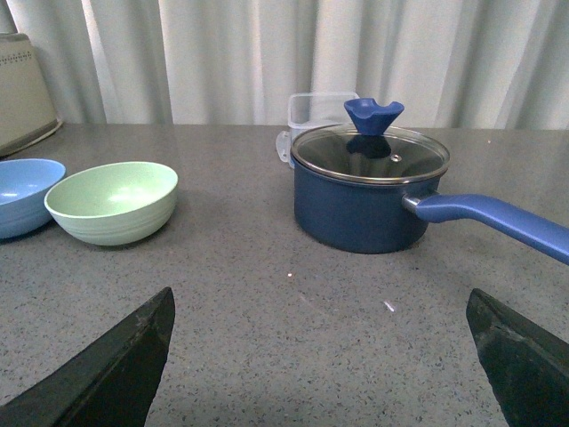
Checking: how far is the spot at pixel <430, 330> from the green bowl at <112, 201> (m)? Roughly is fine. The distance is about 0.39 meters.
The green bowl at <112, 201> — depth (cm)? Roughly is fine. Maybe 44 centimeters.
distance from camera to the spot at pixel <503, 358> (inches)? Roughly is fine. That's 3 inches.
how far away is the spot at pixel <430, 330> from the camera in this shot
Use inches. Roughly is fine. It's roughly 11 inches from the lens.
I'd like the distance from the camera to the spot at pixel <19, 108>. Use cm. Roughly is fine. 65 centimeters.
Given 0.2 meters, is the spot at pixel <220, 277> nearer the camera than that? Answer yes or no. no
